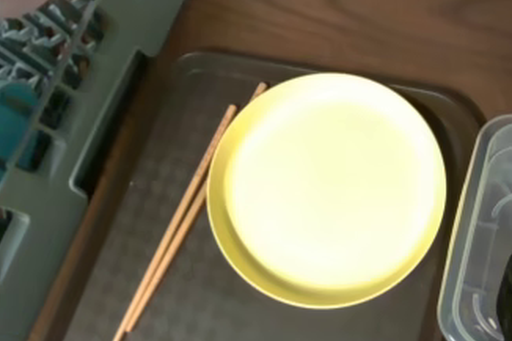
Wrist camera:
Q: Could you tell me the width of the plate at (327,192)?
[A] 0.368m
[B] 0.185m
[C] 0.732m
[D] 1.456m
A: B
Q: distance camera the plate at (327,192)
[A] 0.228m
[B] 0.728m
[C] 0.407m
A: C
